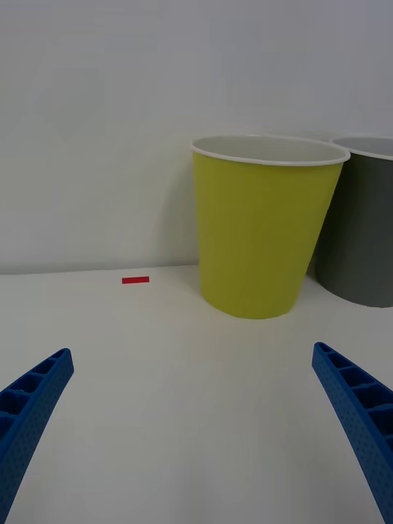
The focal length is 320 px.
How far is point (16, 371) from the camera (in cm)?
37.3
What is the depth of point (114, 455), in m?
0.290
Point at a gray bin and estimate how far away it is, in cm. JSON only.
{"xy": [355, 244], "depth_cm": 47.7}
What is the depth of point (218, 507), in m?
0.255
